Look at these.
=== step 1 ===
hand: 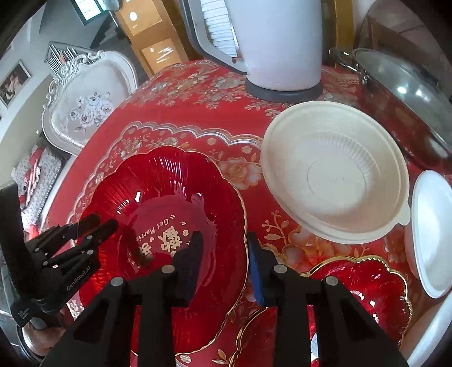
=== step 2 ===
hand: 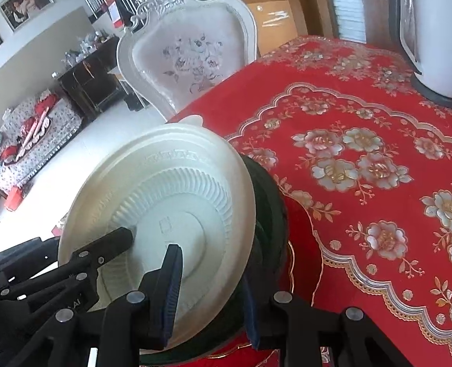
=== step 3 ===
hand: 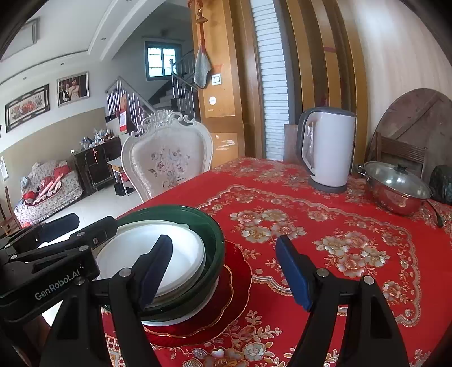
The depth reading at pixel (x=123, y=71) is 2894 mm.
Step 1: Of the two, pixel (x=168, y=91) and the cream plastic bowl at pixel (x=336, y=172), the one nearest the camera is the cream plastic bowl at pixel (x=336, y=172).
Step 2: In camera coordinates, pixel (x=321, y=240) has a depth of 228 mm.
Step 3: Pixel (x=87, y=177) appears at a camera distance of 2352 mm.
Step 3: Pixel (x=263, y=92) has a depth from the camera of 1005 mm.
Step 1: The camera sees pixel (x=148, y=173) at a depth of 179 mm.
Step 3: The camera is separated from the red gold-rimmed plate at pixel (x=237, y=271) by 223 mm.
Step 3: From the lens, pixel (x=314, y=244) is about 289 mm away.
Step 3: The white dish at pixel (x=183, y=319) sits 139 mm from the camera.
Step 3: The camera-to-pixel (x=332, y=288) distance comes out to 61 mm.
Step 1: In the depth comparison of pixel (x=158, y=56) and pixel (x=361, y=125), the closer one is pixel (x=361, y=125).
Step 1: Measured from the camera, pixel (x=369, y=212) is 119 mm away.
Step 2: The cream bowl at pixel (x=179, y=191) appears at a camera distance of 178 mm.
